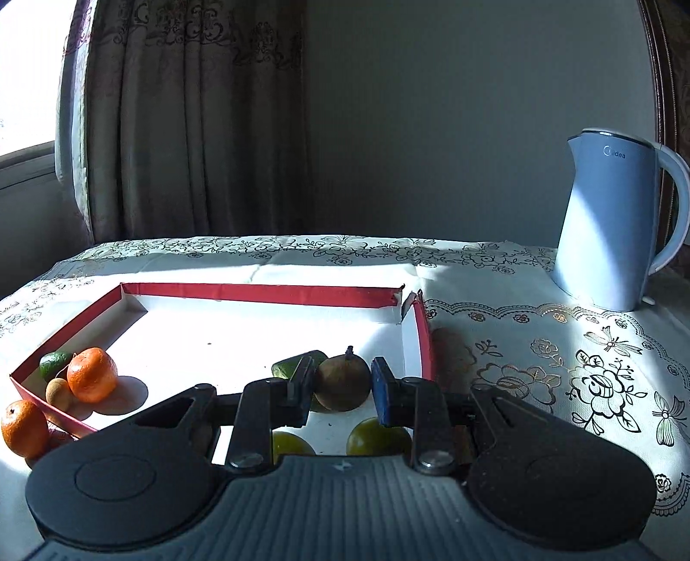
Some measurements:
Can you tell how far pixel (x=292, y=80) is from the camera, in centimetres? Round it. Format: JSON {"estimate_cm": 106}
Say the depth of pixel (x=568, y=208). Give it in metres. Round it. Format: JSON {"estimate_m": 0.36}
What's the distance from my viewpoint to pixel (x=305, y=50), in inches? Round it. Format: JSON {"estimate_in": 41}
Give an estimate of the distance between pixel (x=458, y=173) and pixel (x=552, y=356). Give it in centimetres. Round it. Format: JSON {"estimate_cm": 96}
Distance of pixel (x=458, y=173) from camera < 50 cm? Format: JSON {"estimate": false}
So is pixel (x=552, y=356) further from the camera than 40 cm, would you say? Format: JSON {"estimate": false}
